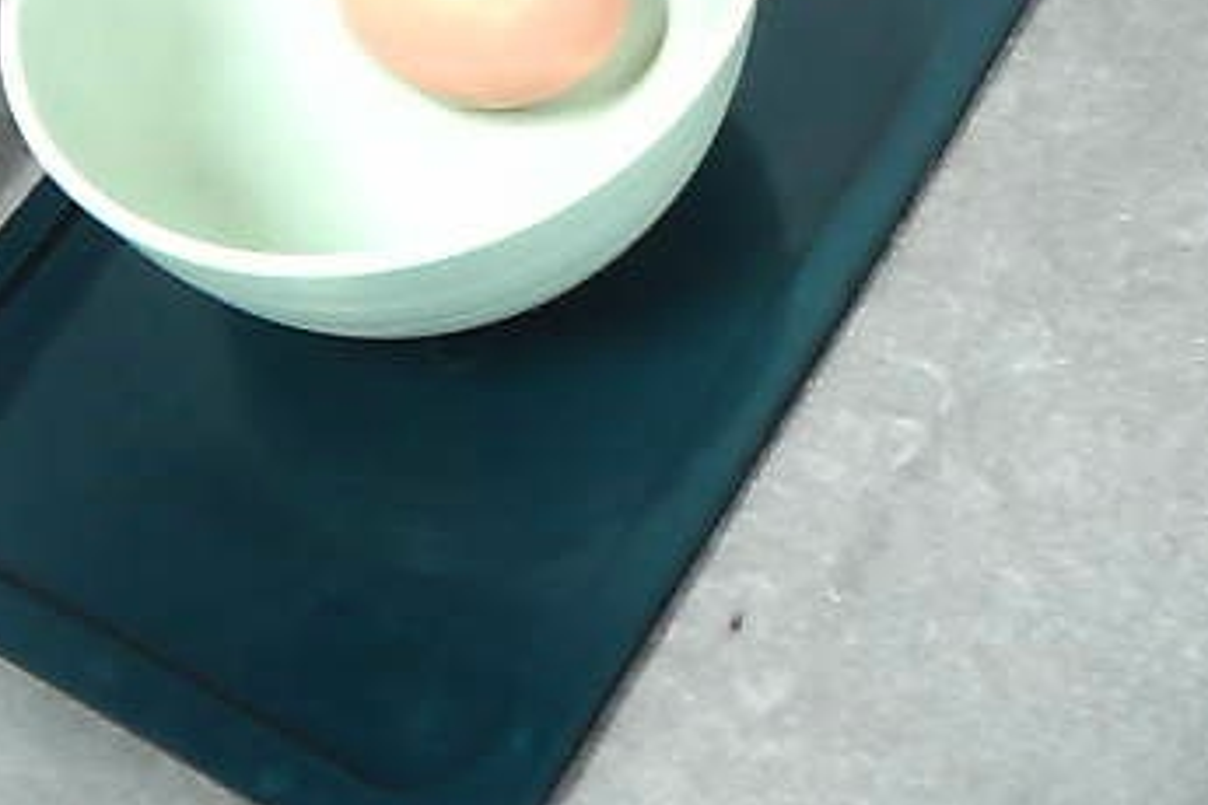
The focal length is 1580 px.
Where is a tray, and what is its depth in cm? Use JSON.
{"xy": [358, 575], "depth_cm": 28.8}
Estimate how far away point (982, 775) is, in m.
0.26
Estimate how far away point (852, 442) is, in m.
0.29
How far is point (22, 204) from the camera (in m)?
0.34
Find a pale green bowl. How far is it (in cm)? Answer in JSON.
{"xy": [194, 89], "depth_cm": 30.4}
